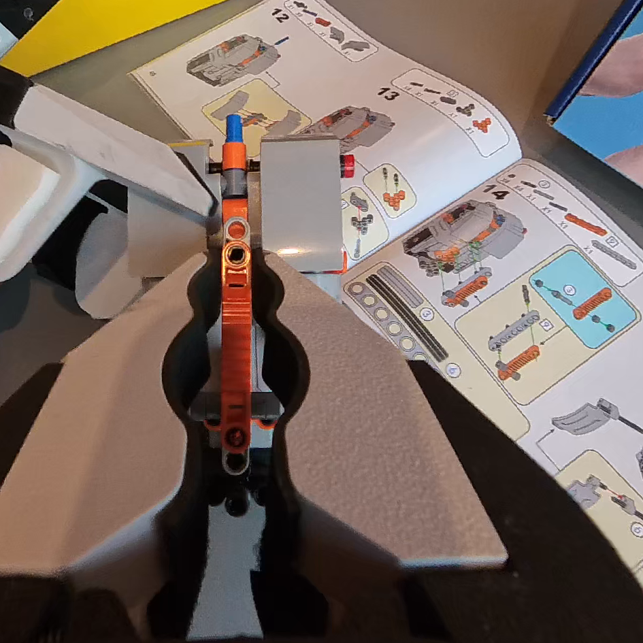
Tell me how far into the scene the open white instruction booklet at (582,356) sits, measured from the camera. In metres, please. 0.24 metres
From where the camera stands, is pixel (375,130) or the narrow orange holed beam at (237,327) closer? The narrow orange holed beam at (237,327)
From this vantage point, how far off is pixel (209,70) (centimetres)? 31 centimetres
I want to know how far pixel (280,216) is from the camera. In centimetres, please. 16 centimetres
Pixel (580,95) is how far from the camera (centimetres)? 26 centimetres
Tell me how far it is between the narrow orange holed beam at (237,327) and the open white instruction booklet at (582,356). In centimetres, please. 16 centimetres
